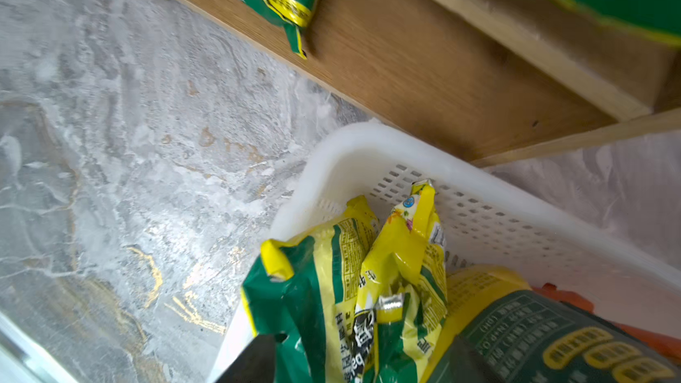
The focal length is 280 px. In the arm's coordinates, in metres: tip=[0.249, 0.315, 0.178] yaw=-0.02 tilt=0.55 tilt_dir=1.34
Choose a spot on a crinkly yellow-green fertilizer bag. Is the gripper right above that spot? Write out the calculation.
Crinkly yellow-green fertilizer bag: pixel (302, 279)
Going straight down, the gripper lands at: (350, 289)
Offset right in the picture ≈ -0.027 m
Offset up in the picture ≈ 0.009 m
Picture right, in the arm's axes = (cos(yaw), sin(yaw)) = (cos(-0.02), sin(-0.02)) = (1.000, -0.020)
Picture up, in the arm's axes = (-sin(yaw), cos(yaw)) = (0.020, 1.000)
Move = offset right × picture right + offset up × picture up = -0.027 × (1.000, -0.020) + 0.009 × (0.020, 1.000) = (-0.027, 0.010) m
Goal = tip + move = (0.249, 0.315) + (-0.027, 0.010) = (0.222, 0.325) m
Distance to move = √((-0.027)² + 0.010²) = 0.029 m
Lined up (within 0.02 m)? 0.029 ≥ 0.02, so no
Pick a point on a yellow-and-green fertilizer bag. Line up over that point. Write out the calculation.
Yellow-and-green fertilizer bag: pixel (401, 298)
Going straight down, the gripper lands at: (350, 289)
Offset right in the picture ≈ 0.028 m
Offset up in the picture ≈ -0.001 m
Picture right, in the arm's axes = (cos(yaw), sin(yaw)) = (cos(-0.02), sin(-0.02)) = (1.000, -0.020)
Picture up, in the arm's axes = (-sin(yaw), cos(yaw)) = (0.020, 1.000)
Move = offset right × picture right + offset up × picture up = 0.028 × (1.000, -0.020) + (-0.001) × (0.020, 1.000) = (0.028, -0.002) m
Goal = tip + move = (0.249, 0.315) + (0.028, -0.002) = (0.277, 0.313) m
Distance to move = √(0.028² + (-0.002)²) = 0.028 m
Already lined up (within 0.02 m)? 0.028 ≥ 0.02, so no
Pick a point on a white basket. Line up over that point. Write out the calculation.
White basket: pixel (502, 226)
Going straight down, the gripper lands at: (350, 289)
Offset right in the picture ≈ 0.115 m
Offset up in the picture ≈ 0.035 m
Picture right, in the arm's axes = (cos(yaw), sin(yaw)) = (cos(-0.02), sin(-0.02)) = (1.000, -0.020)
Picture up, in the arm's axes = (-sin(yaw), cos(yaw)) = (0.020, 1.000)
Move = offset right × picture right + offset up × picture up = 0.115 × (1.000, -0.020) + 0.035 × (0.020, 1.000) = (0.116, 0.033) m
Goal = tip + move = (0.249, 0.315) + (0.116, 0.033) = (0.365, 0.348) m
Distance to move = √(0.116² + 0.033²) = 0.121 m
Already lined up (within 0.02 m)? 0.121 ≥ 0.02, so no
